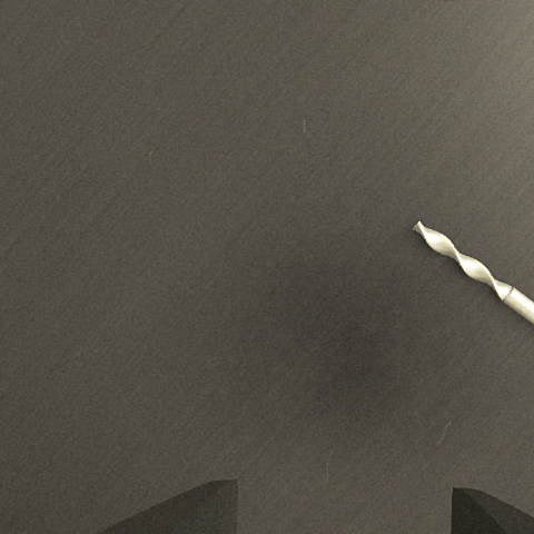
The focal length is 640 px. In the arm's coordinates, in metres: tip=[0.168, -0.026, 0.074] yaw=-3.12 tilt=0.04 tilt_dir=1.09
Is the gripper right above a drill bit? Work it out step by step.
Drill bit: pixel (505, 293)
Where the gripper would land: (349, 436)
Offset right in the picture ≈ 0.049 m
Offset up in the picture ≈ 0.050 m
Picture right, in the arm's axes = (cos(yaw), sin(yaw)) = (cos(-3.12), sin(-3.12)) = (-1.000, -0.022)
Picture up, in the arm's axes = (-sin(yaw), cos(yaw)) = (0.022, -1.000)
Move = offset right × picture right + offset up × picture up = 0.049 × (-1.000, -0.022) + 0.050 × (0.022, -1.000) = (-0.048, -0.051) m
New position = tip + move = (0.168, -0.026) + (-0.048, -0.051) = (0.120, -0.077) m
Distance to move = √((-0.048)² + (-0.051)²) = 0.070 m
Lined up (within 0.02 m)? 0.070 ≥ 0.02, so no
